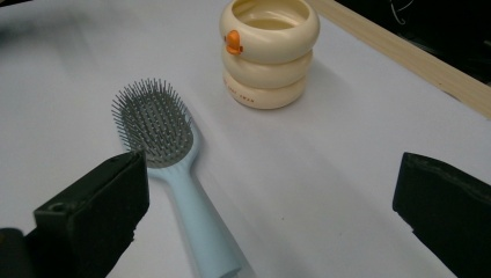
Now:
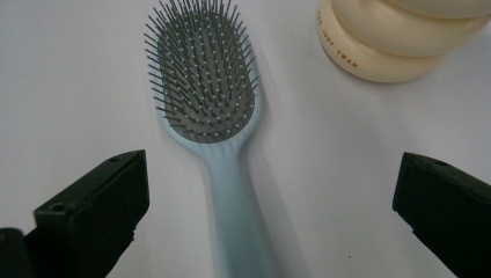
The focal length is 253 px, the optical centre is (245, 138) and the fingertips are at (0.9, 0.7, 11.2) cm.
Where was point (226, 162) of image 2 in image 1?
[182, 177]
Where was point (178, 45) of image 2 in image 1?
[136, 110]
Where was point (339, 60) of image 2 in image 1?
[244, 101]
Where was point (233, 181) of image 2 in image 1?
[189, 188]
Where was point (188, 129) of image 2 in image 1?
[150, 160]
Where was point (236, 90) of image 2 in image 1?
[177, 126]
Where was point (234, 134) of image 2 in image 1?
[183, 157]
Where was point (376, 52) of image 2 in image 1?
[264, 90]
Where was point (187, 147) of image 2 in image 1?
[151, 174]
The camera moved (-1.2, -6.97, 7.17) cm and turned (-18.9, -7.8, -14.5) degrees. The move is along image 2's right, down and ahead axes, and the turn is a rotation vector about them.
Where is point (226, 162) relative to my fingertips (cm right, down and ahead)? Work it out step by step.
Same point in image 1: (182, 177)
Lens distortion: small
Corrected for the turn = (182, 177) rotated by (18.9, 7.8, 14.5) degrees = (220, 81)
Shift in y = 81 - 162 = -81 px
Pixels from centre = 81 - 138 = -57 px
Depth = (focal length * move down - pixels from centre * move ahead) / shift = (253 * (-6.97) - (-57) * 7.17) / (-81) = (-1763.41 - (-408.69)) / (-81) = -1354.72 / (-81) = 16.7 cm
Right of the camera = (x - centre x) * depth / focal length = (226 - 245) * 16.7 / 253 = -1.3 cm
Down from the camera = (y - centre y) * depth / focal length = (162 - 138) * 16.7 / 253 = 1.6 cm
Offset = (right, down, depth) - fingertips = (-1.3, 1.6, 16.7) - (0.9, 0.7, 11.2) = (-2.2, 0.9, 5.5) cm
Is that point where the fingertips would close? no
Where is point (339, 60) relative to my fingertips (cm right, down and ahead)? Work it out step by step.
Same point in image 1: (244, 101)
Lens distortion: small
Corrected for the turn = (244, 101) rotated by (18.9, 7.8, 14.5) degrees = (302, 13)
Shift in y = 13 - 60 = -47 px
Pixels from centre = 13 - 138 = -125 px
Depth = (focal length * move down - pixels from centre * move ahead) / shift = (253 * (-6.97) - (-125) * 7.17) / (-47) = (-1763.41 - (-896.25)) / (-47) = -867.16 / (-47) = 18.5 cm
Right of the camera = (x - centre x) * depth / focal length = (339 - 245) * 18.5 / 253 = 6.9 cm
Down from the camera = (y - centre y) * depth / focal length = (60 - 138) * 18.5 / 253 = -5.7 cm
Offset = (right, down, depth) - fingertips = (6.9, -5.7, 18.5) - (0.9, 0.7, 11.2) = (6.0, -6.4, 7.3) cm
Is that point where the fingertips would close? no
